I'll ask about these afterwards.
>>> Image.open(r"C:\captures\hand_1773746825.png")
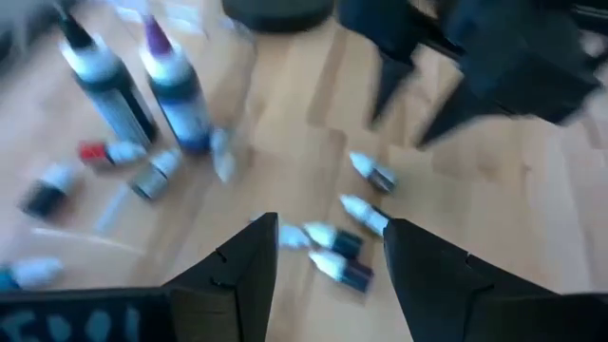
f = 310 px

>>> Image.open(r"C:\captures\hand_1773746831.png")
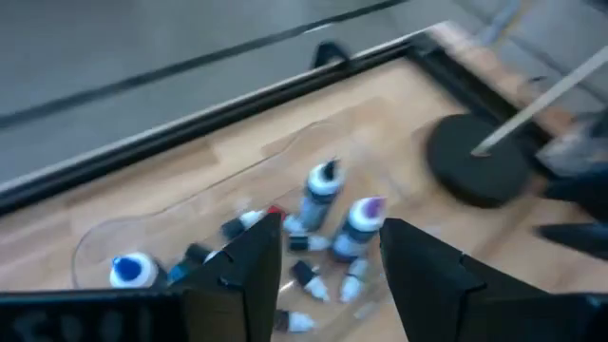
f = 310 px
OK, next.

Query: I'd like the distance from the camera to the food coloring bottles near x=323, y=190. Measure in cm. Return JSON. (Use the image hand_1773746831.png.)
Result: {"value_cm": 27.9}
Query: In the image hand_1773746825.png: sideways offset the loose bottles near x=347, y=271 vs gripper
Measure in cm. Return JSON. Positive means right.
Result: {"right_cm": 1.9}
